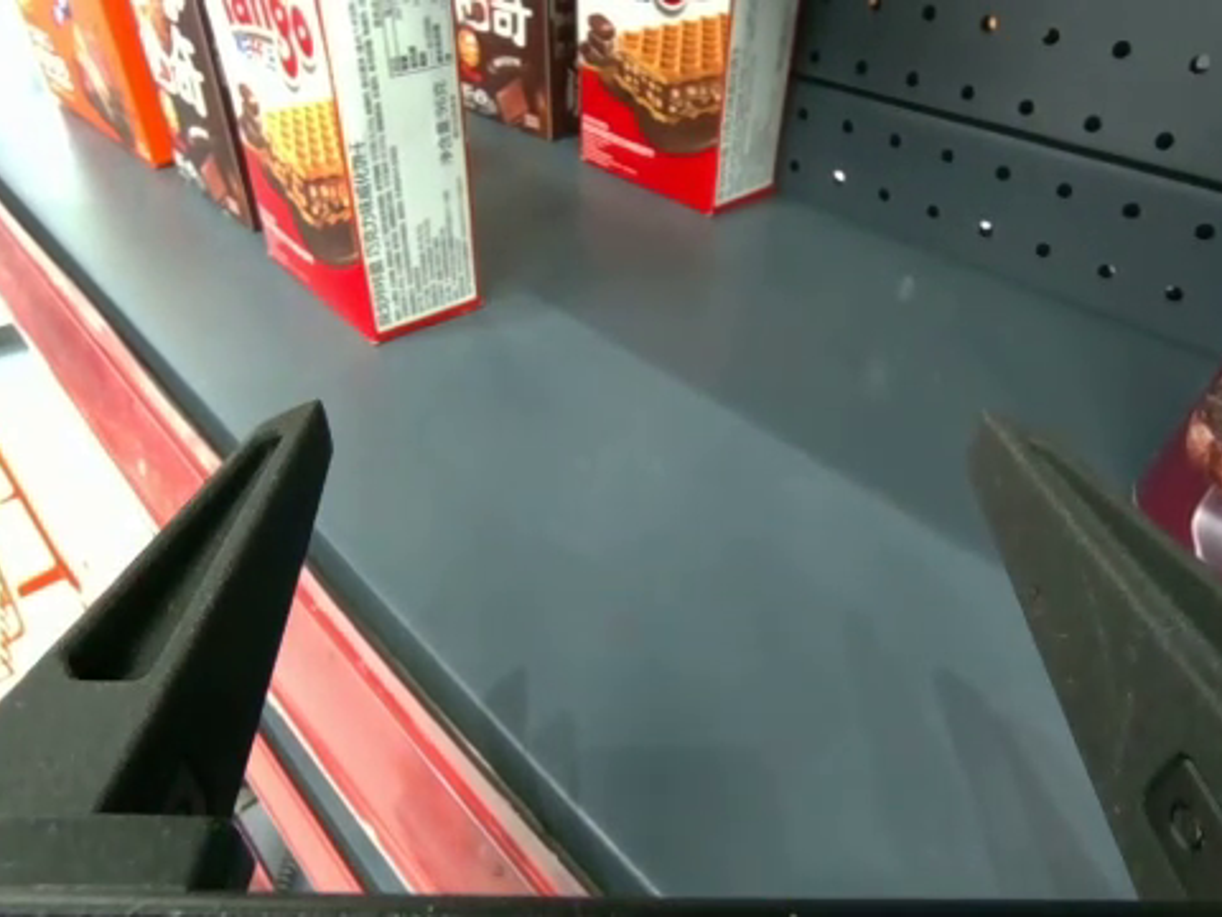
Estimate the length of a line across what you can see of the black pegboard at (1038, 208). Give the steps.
True span ≈ 5.5 cm
Edge pixels: (1019, 279), (1055, 149)
Span in pixels = sqrt((1055 - 1019)^2 + (279 - 149)^2) = 135 px
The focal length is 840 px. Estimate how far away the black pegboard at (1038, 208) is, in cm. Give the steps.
Distance from the camera = focal length * true span / span in pixels = 840 * 5.5 / 135 = 34.2 cm
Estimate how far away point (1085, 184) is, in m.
0.34
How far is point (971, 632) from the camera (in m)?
0.23
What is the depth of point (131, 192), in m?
0.43
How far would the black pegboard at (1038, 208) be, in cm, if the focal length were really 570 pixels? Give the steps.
Distance from the camera = focal length * true span / span in pixels = 570 * 5.5 / 135 = 23.2 cm
